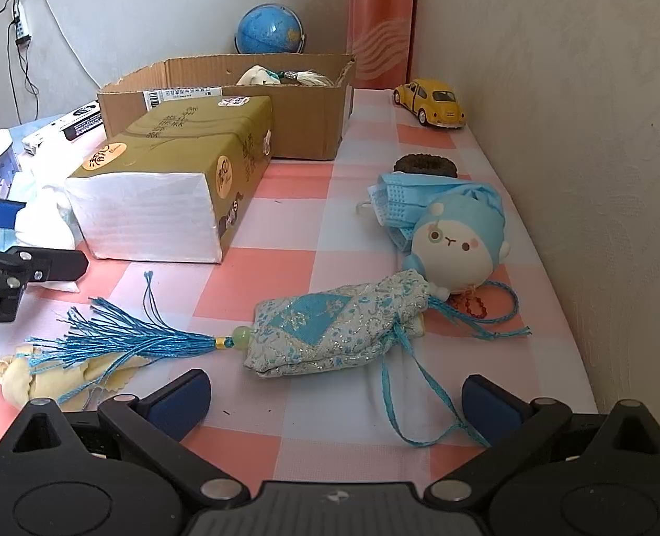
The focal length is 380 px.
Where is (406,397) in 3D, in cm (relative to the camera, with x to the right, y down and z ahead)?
(3.1, 5.2, 14.8)

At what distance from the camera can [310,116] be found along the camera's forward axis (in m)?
0.283

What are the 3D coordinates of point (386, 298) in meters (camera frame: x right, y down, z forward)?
(0.022, 0.012, 0.153)

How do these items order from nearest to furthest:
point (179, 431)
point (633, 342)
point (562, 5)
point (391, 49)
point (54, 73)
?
point (179, 431)
point (633, 342)
point (562, 5)
point (391, 49)
point (54, 73)

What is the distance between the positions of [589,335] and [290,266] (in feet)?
0.539

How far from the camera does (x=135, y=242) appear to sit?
0.204 meters

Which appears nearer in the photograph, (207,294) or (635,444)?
(635,444)

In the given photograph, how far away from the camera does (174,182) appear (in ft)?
0.583

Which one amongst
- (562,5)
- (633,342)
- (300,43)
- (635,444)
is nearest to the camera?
(635,444)

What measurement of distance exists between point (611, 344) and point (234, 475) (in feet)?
0.572

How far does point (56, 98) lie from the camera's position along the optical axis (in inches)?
48.17

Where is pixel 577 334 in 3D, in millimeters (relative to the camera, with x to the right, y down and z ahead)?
(132, 34, 176)

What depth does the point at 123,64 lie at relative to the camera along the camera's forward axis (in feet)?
3.827

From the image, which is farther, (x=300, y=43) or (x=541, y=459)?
(x=300, y=43)

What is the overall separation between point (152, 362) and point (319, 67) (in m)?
0.336

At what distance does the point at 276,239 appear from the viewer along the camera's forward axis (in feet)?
0.751

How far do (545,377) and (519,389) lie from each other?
1.7 cm

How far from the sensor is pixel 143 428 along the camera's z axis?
0.071 m

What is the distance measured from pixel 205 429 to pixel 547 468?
4.82 inches

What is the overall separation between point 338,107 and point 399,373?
209 mm

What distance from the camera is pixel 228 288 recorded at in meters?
0.197

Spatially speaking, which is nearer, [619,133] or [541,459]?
[541,459]

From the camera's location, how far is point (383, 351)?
0.489 feet
